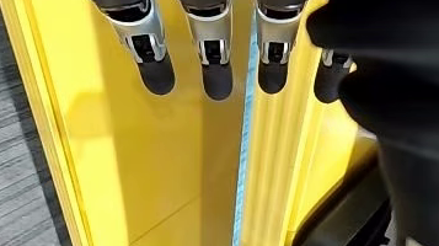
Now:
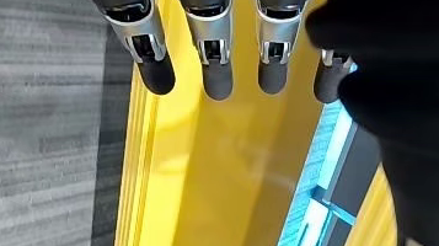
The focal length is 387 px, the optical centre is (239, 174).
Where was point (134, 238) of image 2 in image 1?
[70, 173]
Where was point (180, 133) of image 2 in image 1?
[80, 47]
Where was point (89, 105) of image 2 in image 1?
out of view
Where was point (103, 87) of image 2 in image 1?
out of view
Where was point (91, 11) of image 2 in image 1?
out of view
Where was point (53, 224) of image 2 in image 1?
out of view
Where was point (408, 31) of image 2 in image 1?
on the gripper
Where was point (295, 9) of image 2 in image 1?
on the gripper
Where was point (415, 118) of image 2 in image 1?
on the gripper
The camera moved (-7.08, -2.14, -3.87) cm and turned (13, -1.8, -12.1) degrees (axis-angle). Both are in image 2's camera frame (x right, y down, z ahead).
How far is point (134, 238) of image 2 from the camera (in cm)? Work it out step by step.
Match in image 1: (70, 173)
Lens distortion: small
With the camera's turn undone = (70, 173) rotated by (-13, 1.8, 12.1) degrees = (77, 226)
Shift in x = 77 − 134 = -57 px
Pixels from centre = 77 − 239 = -162 px
Depth = (focal length × move right − pixels from centre × move ahead) ÷ shift = (387 × (-7.08) − (-162) × (-3.87)) ÷ (-57) = (-2739.96 − 626.94) ÷ (-57) = -3366.9 ÷ (-57) = 59.1 cm
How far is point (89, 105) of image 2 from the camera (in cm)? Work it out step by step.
Match in image 1: out of view, so can't triangulate
Depth ≈ 63.3 cm
